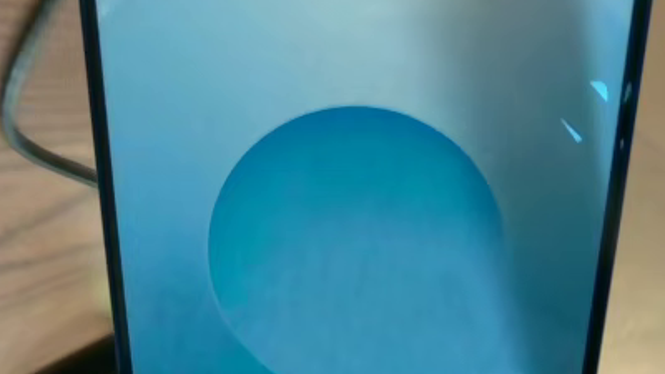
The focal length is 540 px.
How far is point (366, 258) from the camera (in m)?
0.081
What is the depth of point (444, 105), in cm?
7.6
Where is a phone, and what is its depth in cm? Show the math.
Position in the image: (363, 97)
Edge pixels: (107, 244), (614, 244)
Size in the image = 614 - 107 = 507 px
Actual size ≈ 7.5 cm
Depth = focal length × actual size / size in the image = 540 × 7.5 / 507 = 8.0 cm
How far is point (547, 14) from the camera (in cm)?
7.2
